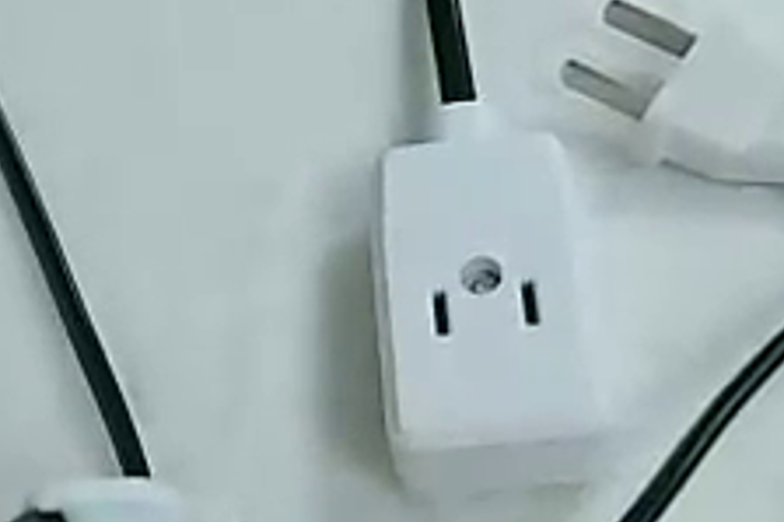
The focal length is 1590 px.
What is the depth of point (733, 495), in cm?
21.2
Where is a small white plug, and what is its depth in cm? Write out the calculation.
Pixel: (712, 103)
Edges: (726, 180), (760, 55)
Apparent size = sqrt((760 - 726)**2 + (180 - 55)**2) = 130 px
Actual size ~ 1.8 cm
Distance = focal length * actual size / apparent size = 1590 * 1.8 / 130 = 22.0 cm
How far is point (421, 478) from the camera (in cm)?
21.7
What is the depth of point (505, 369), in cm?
20.8
